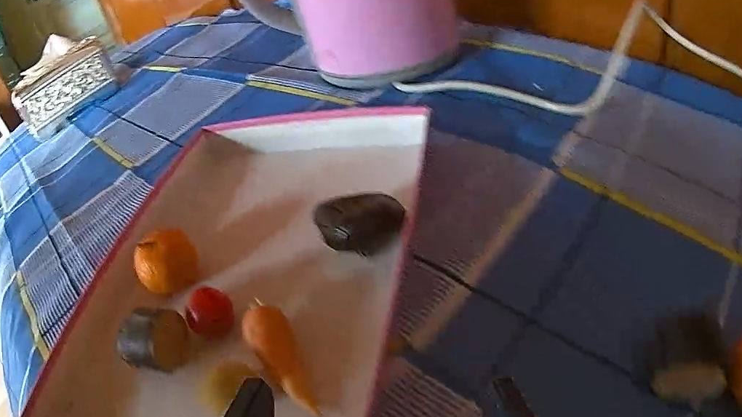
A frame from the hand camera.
(1) What's the z-distance of the dark brown fruit at (359, 221) from the camera? Use inches.
Solution: 9
(2) From the image, estimate how long the dark brown fruit at (359, 221) really is. Use inches.
Solution: 2
(3) Straight-line distance, the pink-rimmed tray at (315, 167) to the dark brown fruit at (359, 221)? Use inches.
Solution: 4
(4) If I'm looking through this camera, how far away is the pink-rimmed tray at (315, 167)? Use inches.
Solution: 12
(5) Is the width of the dark brown fruit at (359, 221) above 0.6 in?
Solution: Yes
